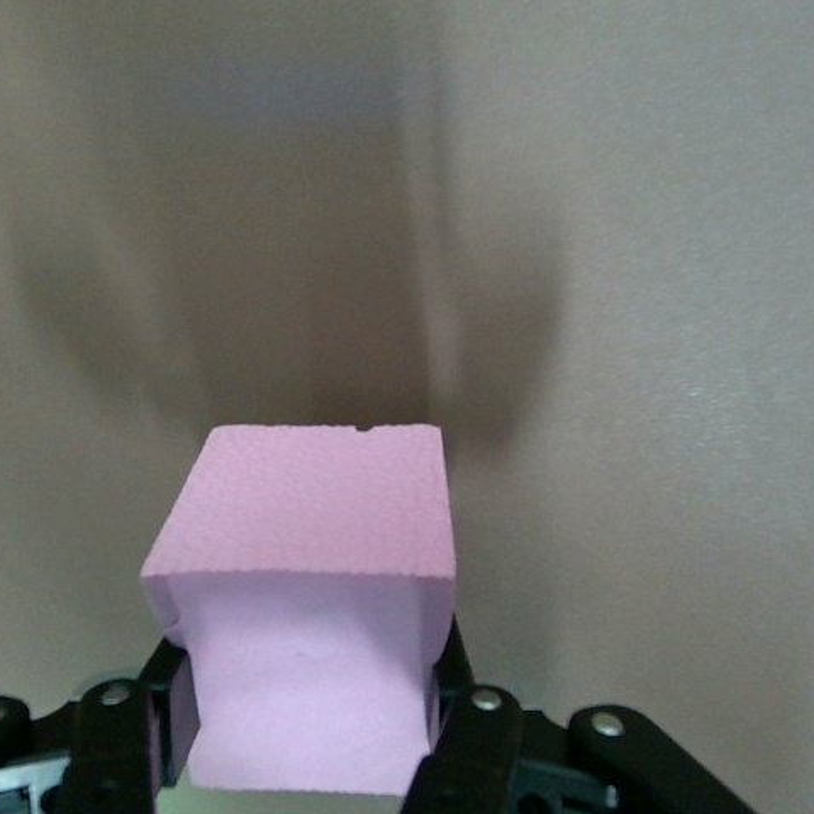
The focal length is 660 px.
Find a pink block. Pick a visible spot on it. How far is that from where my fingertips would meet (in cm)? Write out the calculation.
Where the fingertips would meet: pixel (318, 662), depth ≈ 16.4 cm
Pink block: pixel (299, 568), depth ≈ 11.9 cm
Ahead = object depth - fingertip depth = 11.9 - 16.4 = -4.5 cm
Right of the fingertips ≈ -0.1 cm
Down from the fingertips ≈ -3.4 cm
Total distance = √(ahead² + right² + down²) = √((-4.5)² + (-0.1)² + (-3.4)²) = 5.6 cm
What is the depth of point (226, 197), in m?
0.169
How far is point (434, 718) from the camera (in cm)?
12.7
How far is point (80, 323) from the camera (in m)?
0.192
